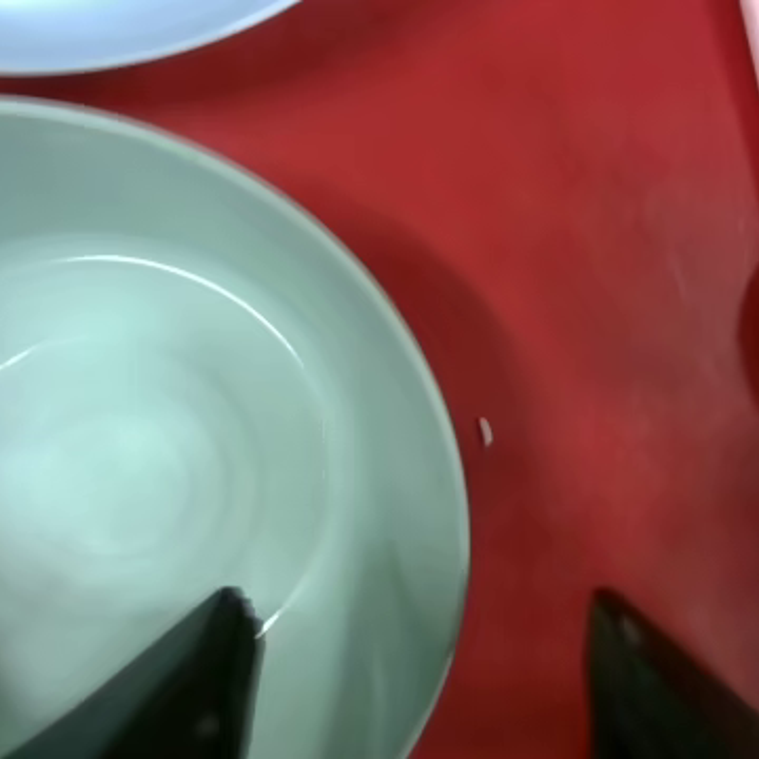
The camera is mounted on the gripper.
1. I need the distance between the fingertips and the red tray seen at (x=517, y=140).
Measured at the fingertips, my distance to the red tray is 0.096 meters.
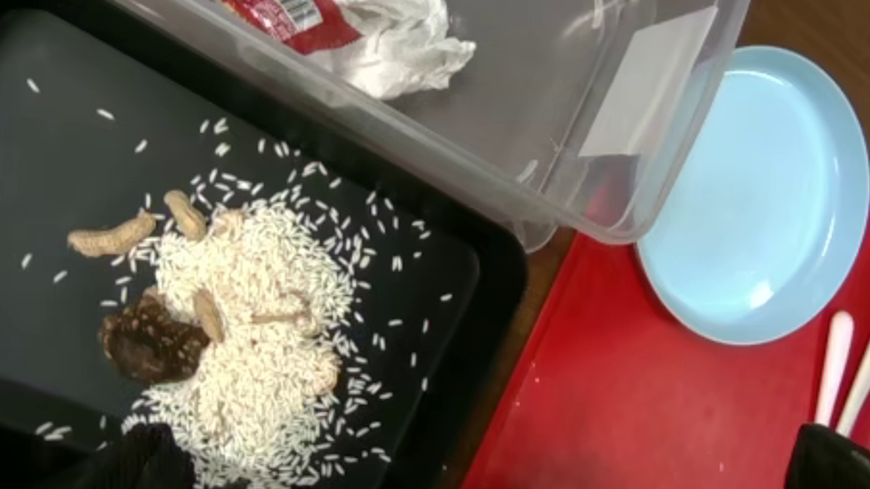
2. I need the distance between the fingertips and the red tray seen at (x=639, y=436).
Measured at the fingertips, my distance to the red tray is 0.320 meters.
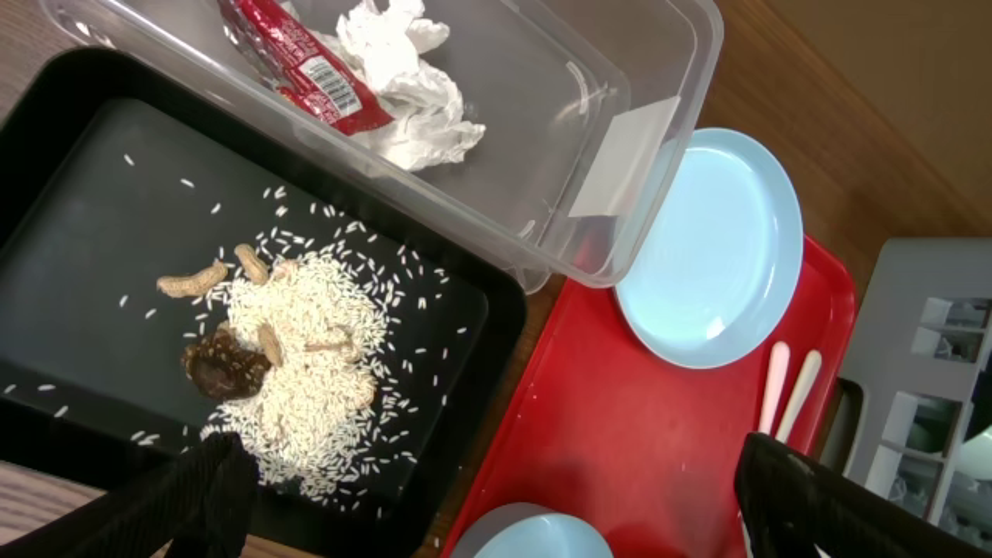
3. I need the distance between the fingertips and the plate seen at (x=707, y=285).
Measured at the fingertips, my distance to the plate seen at (x=707, y=285) is 0.363 meters.
